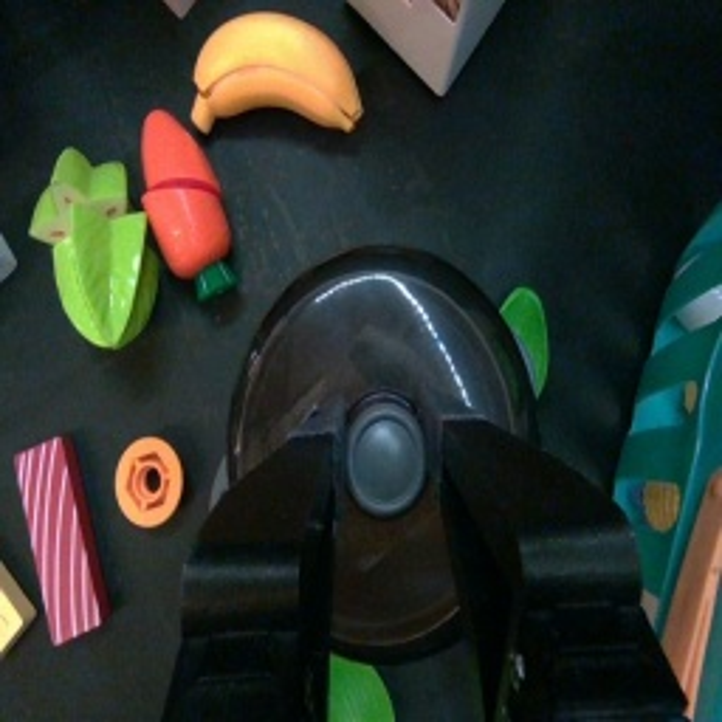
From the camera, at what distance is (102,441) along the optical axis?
24.5 cm

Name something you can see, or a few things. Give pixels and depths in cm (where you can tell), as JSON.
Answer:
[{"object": "carrot", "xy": [184, 187], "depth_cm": 23.6}, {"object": "dark glossy pot lid", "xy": [362, 345]}]

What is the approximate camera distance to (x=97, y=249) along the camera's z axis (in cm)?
22.6

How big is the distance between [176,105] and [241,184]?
0.058 m

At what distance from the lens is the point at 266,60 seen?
24.7cm

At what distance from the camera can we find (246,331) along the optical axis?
0.841 ft

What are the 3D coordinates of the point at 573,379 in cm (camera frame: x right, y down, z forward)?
(12.0, 0.9, 25.2)

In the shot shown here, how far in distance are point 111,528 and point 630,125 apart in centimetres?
35.3

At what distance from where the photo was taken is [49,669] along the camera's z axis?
23.0cm

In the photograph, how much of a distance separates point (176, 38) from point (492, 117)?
201mm

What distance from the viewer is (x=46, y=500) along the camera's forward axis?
22.7 centimetres

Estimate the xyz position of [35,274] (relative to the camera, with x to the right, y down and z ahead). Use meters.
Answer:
(-0.195, -0.037, 0.260)

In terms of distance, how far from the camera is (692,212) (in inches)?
10.46

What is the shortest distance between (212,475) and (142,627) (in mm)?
69

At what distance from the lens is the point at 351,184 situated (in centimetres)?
26.5
